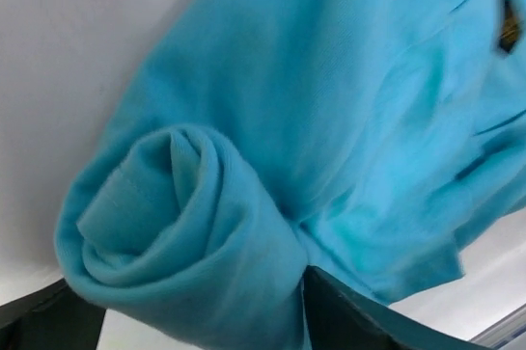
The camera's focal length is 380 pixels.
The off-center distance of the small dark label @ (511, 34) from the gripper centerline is 12.1 cm to the right.
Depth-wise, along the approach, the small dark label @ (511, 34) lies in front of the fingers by 7.5 cm.
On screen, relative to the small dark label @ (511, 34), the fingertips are lower.
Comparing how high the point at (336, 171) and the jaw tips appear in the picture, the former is higher.
